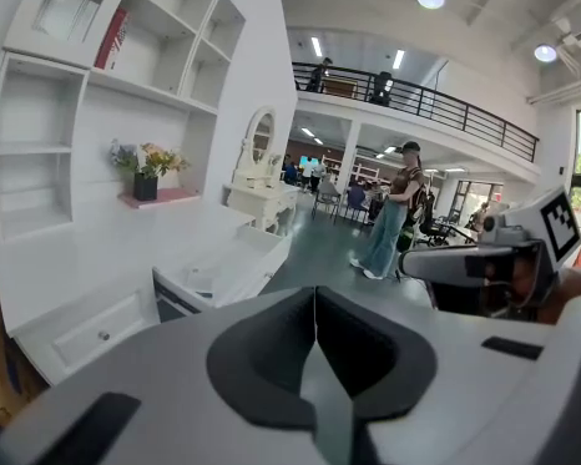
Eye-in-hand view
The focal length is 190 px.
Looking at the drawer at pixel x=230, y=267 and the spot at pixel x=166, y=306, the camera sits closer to the spot at pixel x=166, y=306.
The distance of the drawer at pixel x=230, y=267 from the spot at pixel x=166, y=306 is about 0.28 metres.
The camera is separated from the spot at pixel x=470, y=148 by 2.96 metres.
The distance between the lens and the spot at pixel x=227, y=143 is 1.46 metres.
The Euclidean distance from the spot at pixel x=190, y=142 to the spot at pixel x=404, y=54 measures 5.82 metres.
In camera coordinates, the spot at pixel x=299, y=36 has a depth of 3.39 metres.
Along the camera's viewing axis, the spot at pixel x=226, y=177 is 1.62 metres out.
